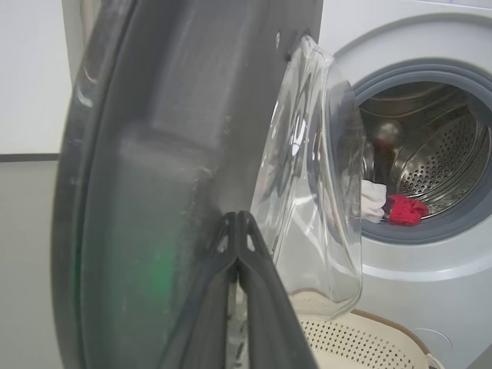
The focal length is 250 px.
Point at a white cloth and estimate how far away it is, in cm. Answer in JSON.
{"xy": [372, 190], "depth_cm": 57.0}
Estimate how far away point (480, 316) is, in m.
0.48
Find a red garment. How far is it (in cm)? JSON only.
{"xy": [409, 210], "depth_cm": 54.0}
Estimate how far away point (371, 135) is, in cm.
77.2
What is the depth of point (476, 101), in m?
0.40
